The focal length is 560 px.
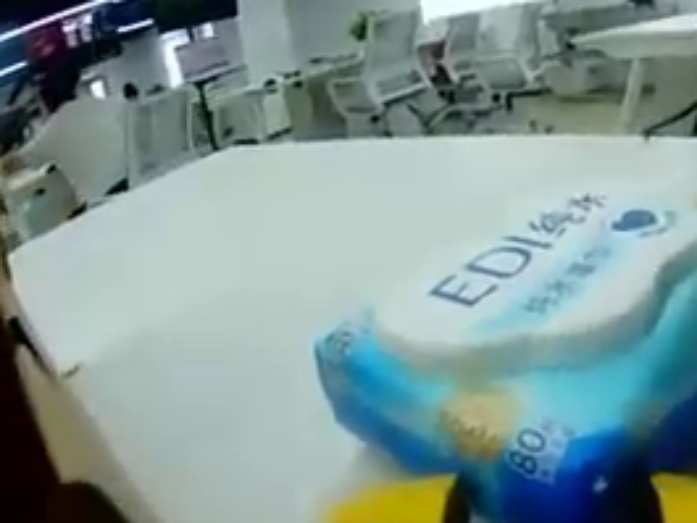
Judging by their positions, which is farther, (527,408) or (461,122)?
(461,122)

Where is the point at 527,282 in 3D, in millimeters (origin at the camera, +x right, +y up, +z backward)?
(48, -6, -142)

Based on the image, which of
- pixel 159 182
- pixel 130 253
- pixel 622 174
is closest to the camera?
pixel 622 174

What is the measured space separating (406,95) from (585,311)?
126.30 inches

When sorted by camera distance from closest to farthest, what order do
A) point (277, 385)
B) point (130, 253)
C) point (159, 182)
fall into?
point (277, 385) < point (130, 253) < point (159, 182)

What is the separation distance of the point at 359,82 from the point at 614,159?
9.341 feet

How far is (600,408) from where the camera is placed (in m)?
0.11

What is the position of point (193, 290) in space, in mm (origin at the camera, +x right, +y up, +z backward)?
(-111, -20, -381)

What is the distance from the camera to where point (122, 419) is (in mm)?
252

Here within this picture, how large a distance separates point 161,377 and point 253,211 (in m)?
0.27

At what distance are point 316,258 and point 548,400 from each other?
0.26 m

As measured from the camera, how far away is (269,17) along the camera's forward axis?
5794 millimetres

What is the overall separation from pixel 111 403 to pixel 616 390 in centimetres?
24.9

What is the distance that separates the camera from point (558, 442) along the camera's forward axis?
0.339ft

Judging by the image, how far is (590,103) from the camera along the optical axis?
3.66 meters

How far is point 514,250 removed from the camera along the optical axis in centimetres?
15.8

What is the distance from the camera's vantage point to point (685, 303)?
0.405ft

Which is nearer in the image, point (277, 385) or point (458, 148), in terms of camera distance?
point (277, 385)

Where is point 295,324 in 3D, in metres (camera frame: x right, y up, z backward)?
(-0.029, -0.032, -0.290)

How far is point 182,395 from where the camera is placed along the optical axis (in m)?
0.26

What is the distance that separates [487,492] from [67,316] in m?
0.40

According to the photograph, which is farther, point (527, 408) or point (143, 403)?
point (143, 403)

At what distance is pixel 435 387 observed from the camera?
134 millimetres
